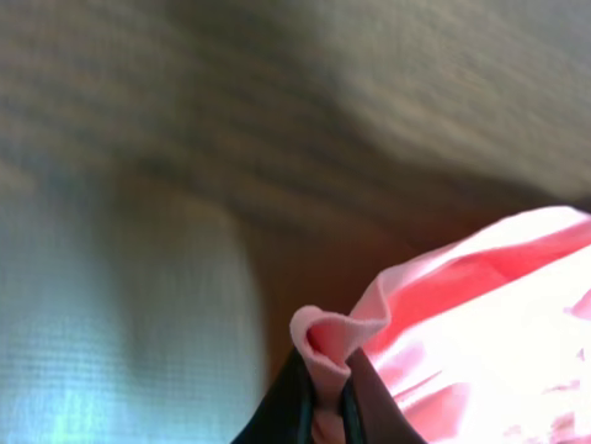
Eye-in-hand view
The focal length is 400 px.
viewer distance to the spot at (171, 306) (centimetres): 15
the spot at (395, 144) distance to camera (centimetres): 18
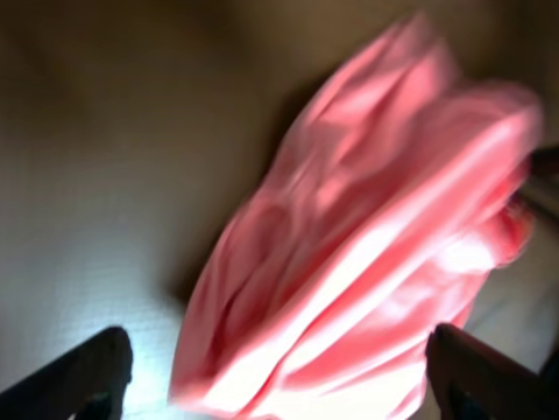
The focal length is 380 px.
viewer distance to the spot at (167, 259) (centimetres): 19
the spot at (409, 57) distance to camera (centimetres): 23
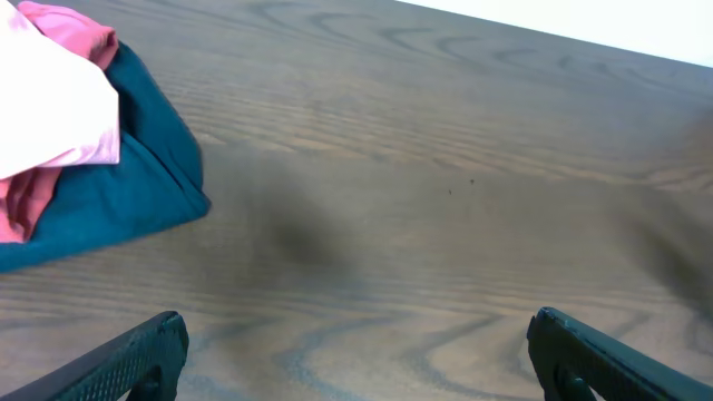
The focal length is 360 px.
viewer distance to the spot at (545, 198) (centimetres): 46
the spot at (138, 152) distance to camera (centimetres): 30
